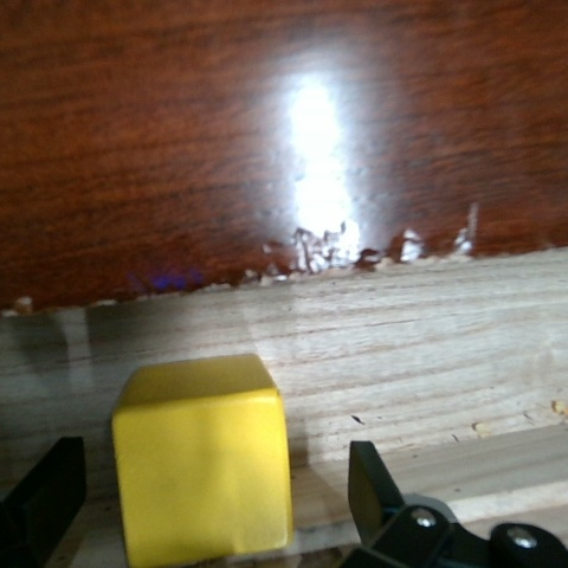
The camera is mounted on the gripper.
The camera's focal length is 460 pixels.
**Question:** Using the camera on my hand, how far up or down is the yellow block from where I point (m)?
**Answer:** Estimate: 0.021m up.

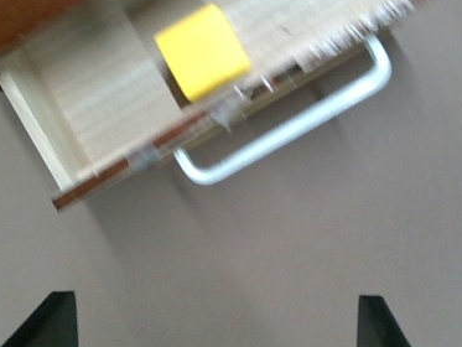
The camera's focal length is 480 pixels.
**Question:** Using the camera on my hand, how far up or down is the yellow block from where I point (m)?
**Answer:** Estimate: 0.096m up.

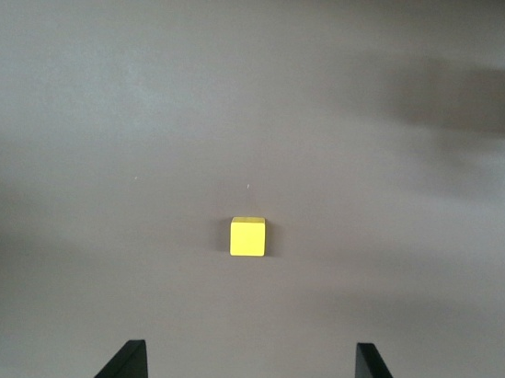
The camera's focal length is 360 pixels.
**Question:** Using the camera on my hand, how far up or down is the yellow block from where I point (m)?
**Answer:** Estimate: 0.007m up.

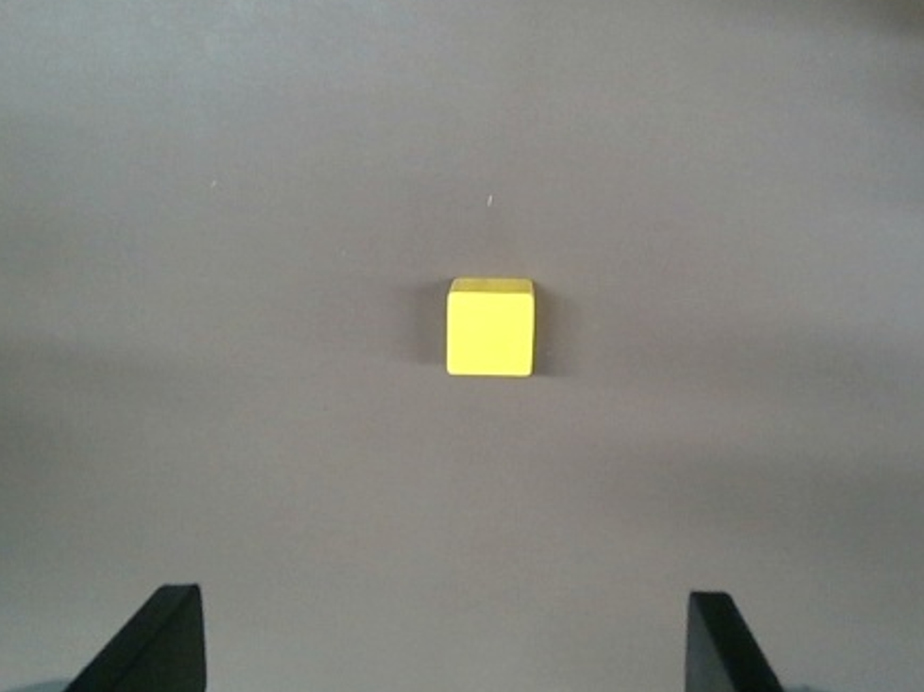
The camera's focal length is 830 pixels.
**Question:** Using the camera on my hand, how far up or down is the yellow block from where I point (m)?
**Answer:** Estimate: 0.025m up.

